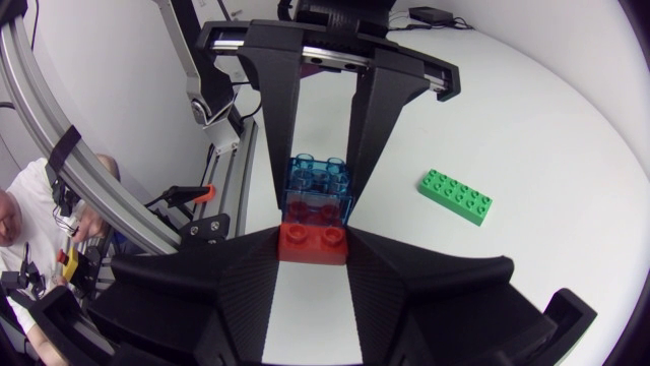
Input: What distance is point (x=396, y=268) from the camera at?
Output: I'd say 45 mm.
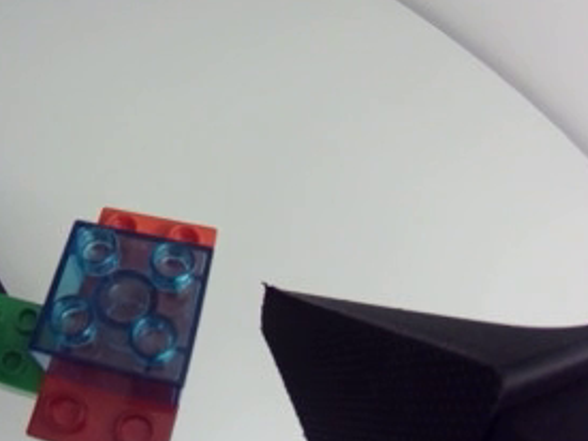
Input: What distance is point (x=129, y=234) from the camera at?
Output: I'd say 95 mm.
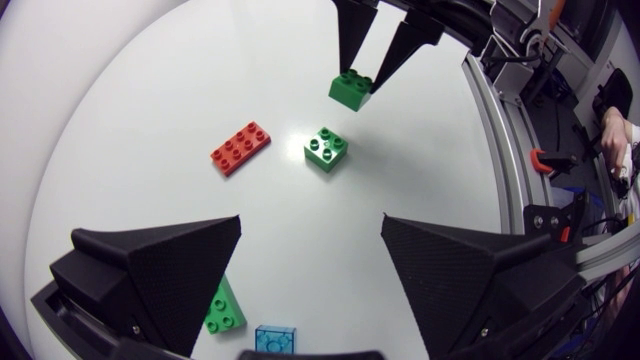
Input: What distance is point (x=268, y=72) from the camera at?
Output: I'd say 305 mm.
